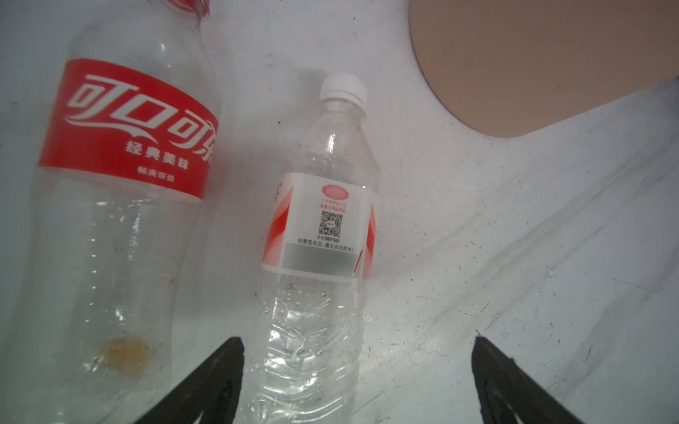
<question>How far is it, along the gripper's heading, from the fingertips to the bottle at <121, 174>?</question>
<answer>3 cm</answer>
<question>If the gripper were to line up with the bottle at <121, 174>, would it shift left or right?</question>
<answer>left</answer>
